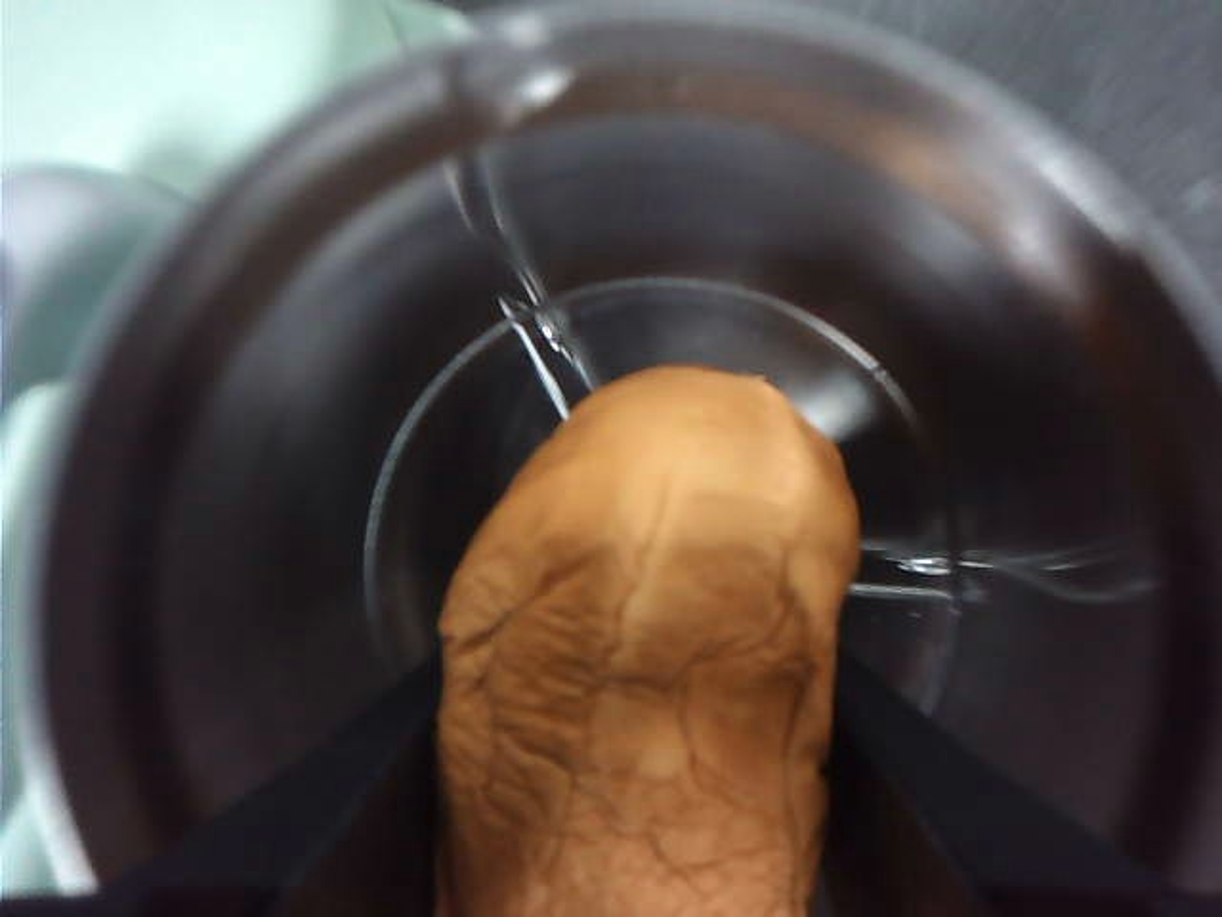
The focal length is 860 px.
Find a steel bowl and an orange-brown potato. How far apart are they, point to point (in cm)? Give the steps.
Steel bowl: pixel (230, 478), depth ≈ 15.1 cm
Orange-brown potato: pixel (650, 631), depth ≈ 9.3 cm
Offset in the image plane ≈ 7.3 cm
Depth offset = 15.1 - 9.3 = 5.8 cm
Total distance = √(offset in the image plane² + depth offset²) = √(7.3² + 5.8²) = 9.3 cm
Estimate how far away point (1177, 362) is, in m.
0.131
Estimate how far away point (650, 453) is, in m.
0.100
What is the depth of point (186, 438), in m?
0.142
